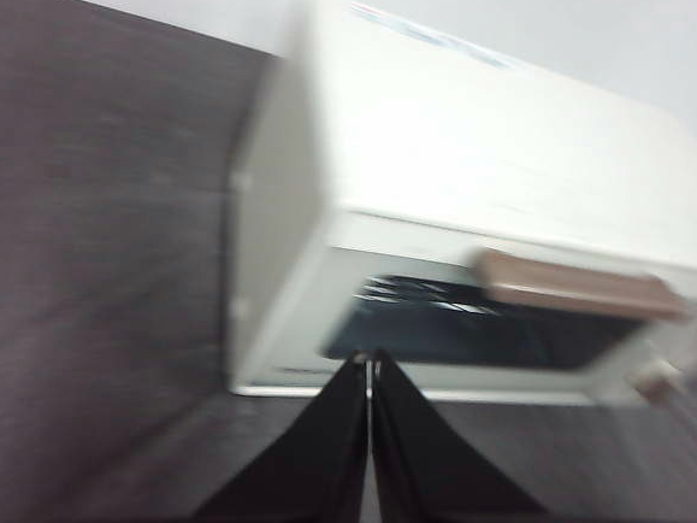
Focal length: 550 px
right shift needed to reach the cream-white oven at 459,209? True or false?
true
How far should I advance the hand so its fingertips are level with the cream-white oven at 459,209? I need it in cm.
Still 14.6 centimeters.
